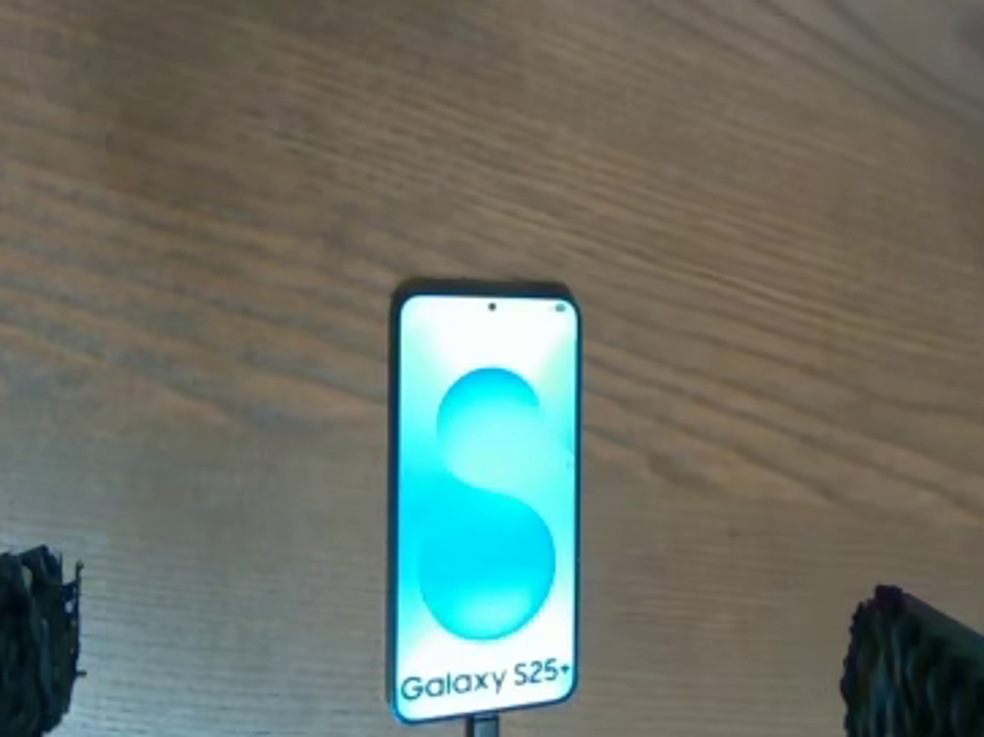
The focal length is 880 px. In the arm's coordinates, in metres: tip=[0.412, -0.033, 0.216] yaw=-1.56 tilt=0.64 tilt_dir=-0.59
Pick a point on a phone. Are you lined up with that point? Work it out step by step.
Phone: pixel (486, 334)
Going straight down, the gripper lands at: (203, 464)
Offset right in the image: about 0.101 m
Offset up in the image: about 0.047 m
Image right, in the arm's axes = (cos(yaw), sin(yaw)) = (cos(-1.56), sin(-1.56)) = (0.011, -1.000)
Image up, in the arm's axes = (-sin(yaw), cos(yaw)) = (1.000, 0.011)
Move = offset right * image right + offset up * image up = 0.101 * (0.011, -1.000) + 0.047 * (1.000, 0.011) = (0.048, -0.100) m
Target = tip + move = (0.412, -0.033) + (0.048, -0.100) = (0.460, -0.133) m
Distance to move = sqrt(0.048^2 + (-0.100)^2) = 0.111 m
Lined up (within 0.02 m)? 0.111 >= 0.02, so no
